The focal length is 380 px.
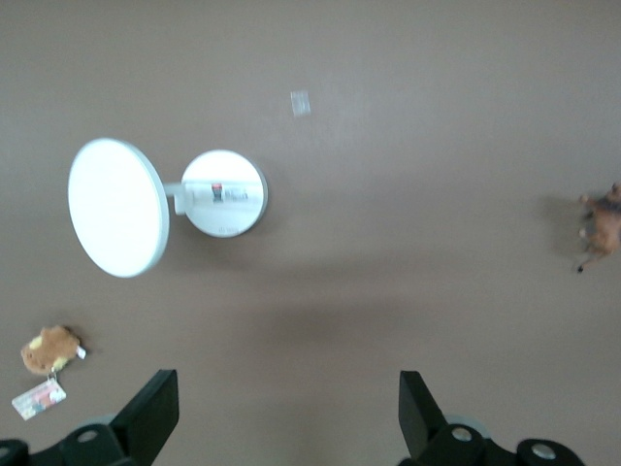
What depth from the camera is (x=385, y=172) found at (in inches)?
21.21

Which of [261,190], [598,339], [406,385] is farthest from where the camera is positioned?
[598,339]

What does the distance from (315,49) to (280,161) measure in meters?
0.16

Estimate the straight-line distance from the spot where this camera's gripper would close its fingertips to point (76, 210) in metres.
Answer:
0.28

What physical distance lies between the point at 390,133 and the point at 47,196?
1.714 feet

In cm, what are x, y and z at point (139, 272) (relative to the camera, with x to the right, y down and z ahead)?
(-14.9, 3.0, 32.1)

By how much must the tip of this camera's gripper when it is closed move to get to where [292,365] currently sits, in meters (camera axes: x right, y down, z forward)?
(-0.023, 0.139, 0.426)

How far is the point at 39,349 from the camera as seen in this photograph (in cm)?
57.1

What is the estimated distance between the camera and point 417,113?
524 millimetres

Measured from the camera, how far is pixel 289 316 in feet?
1.90

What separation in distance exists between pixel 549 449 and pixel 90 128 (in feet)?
2.08

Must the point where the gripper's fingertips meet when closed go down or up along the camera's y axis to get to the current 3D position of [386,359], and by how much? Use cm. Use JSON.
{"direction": "down", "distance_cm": 12.7}

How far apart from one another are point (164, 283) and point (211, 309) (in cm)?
8.2

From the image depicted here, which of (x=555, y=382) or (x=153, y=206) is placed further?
(x=555, y=382)

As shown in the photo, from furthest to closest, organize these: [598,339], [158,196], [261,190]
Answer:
[598,339] → [261,190] → [158,196]

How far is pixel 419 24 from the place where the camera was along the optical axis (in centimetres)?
50.6

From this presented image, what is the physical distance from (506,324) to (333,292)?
267 mm

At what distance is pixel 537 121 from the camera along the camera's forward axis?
1.699ft

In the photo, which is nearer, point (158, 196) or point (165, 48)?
point (158, 196)

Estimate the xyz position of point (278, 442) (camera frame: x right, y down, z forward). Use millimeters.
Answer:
(-57, 336, 612)

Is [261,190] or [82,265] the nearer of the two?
[261,190]

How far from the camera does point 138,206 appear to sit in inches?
12.11

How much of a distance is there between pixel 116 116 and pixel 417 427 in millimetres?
581

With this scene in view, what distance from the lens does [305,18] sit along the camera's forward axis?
20.12 inches

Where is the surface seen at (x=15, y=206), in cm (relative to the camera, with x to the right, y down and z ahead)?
(-45.8, -4.8, 57.2)

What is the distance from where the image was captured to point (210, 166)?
0.52 meters

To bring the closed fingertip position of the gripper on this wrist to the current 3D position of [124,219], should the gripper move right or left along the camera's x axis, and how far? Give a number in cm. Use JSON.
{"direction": "left", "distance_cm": 14.9}
